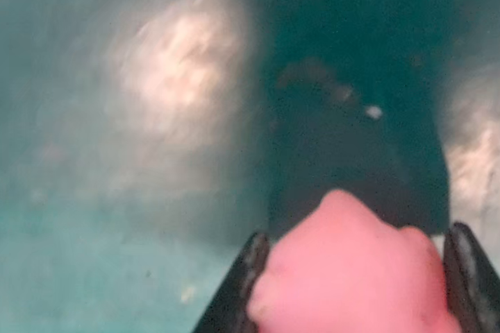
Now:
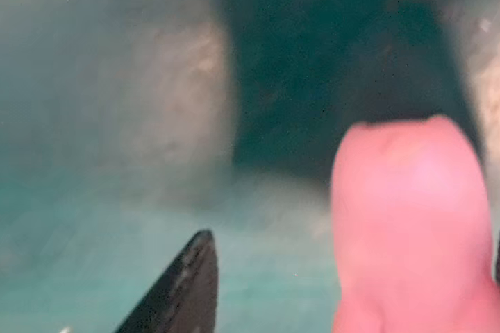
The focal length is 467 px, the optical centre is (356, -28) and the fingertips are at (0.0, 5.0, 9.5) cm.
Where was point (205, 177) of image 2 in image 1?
[71, 225]
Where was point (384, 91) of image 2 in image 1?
[270, 161]
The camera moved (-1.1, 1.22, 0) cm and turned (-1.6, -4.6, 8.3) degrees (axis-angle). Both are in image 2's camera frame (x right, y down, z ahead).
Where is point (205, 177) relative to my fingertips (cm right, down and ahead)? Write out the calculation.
Match in image 1: (71, 225)
Lens distortion: small
Corrected for the turn = (71, 225) rotated by (1.6, 4.6, -8.3) degrees = (159, 232)
Shift in y = 232 - 177 = 55 px
Pixels from centre = 232 - (-28) = 260 px
Depth = (focal length * move down - pixels from centre * move ahead) / shift = (467 * 1.22 - 260 * 0) / 55 = (569.74 - 0) / 55 = 569.74 / 55 = 10.4 cm
Right of the camera: about -3.3 cm
Down from the camera: about 4.2 cm
From the fingertips = (right, down, depth) - fingertips = (-3.3, 4.2, 10.4) - (0.0, 5.0, 9.5) = (-3.3, -0.8, 0.9) cm
Between the fingers? maybe
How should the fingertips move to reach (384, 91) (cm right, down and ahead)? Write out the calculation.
Match in image 1: (270, 161)
Lens distortion: small, but non-square pixels can throw off triangulation
Depth: about 10.0 cm
Right of the camera = (x - centre x) * depth / focal length = (384 - 356) * 10.0 / 467 = 0.6 cm
Down from the camera = (y - centre y) * depth / focal length = (91 - (-28)) * 10.0 / 467 = 2.5 cm
From the fingertips = (right, down, depth) - fingertips = (0.6, 2.5, 10.0) - (0.0, 5.0, 9.5) = (0.6, -2.5, 0.5) cm
Between the fingers? no
